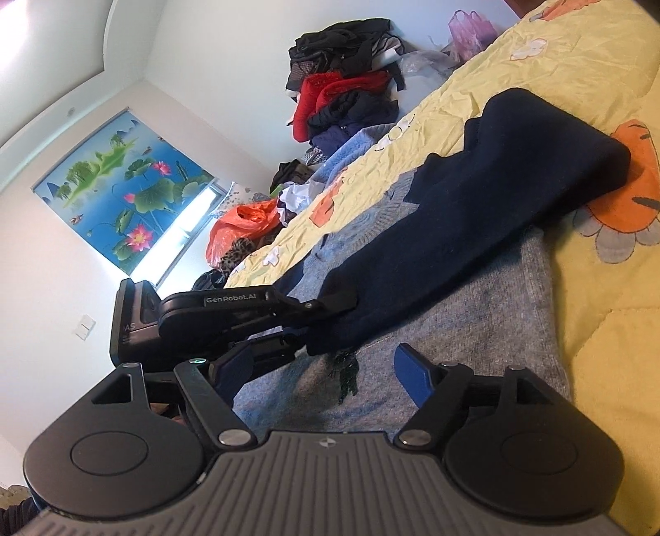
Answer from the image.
> Which would the camera see as farther away: the spot at <534, 360> or the spot at <356, 64>?
The spot at <356, 64>.
> Which would the camera see as farther away: the spot at <421, 62> or the spot at <140, 108>?
The spot at <140, 108>.
> Which would the camera see as farther away: the spot at <288, 450> or the spot at <279, 113>?
The spot at <279, 113>.
> What's the range from the camera to the spot at <257, 221>?
Roughly 1.10 meters.
> Determine the distance from the spot at <288, 450> to the spot at <356, 64>.
Roughly 1.88 meters.
